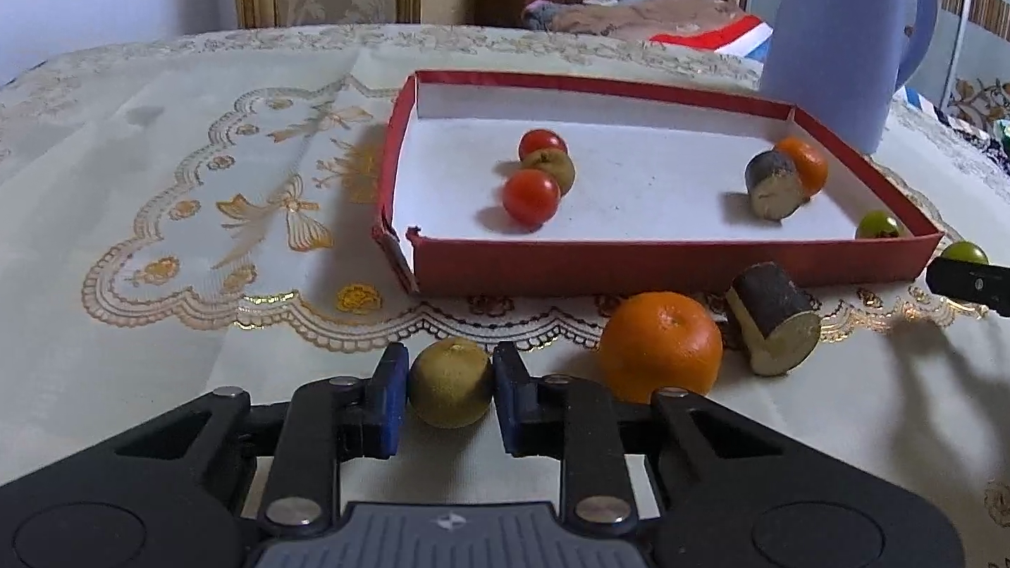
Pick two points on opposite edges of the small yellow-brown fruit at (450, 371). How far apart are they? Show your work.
Actual size: about 2.6 cm
Edge pixels: (450, 337), (450, 429)
Size in the image = 429 - 337 = 92 px
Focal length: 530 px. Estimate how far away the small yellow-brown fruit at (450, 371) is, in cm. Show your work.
Depth = focal length * actual size / size in the image = 530 * 2.6 / 92 = 15.0 cm
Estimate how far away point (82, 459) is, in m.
0.06
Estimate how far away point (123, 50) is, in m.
0.57
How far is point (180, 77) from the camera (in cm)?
45.1
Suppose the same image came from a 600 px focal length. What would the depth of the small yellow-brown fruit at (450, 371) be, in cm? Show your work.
Depth = focal length * actual size / size in the image = 600 * 2.6 / 92 = 17.0 cm
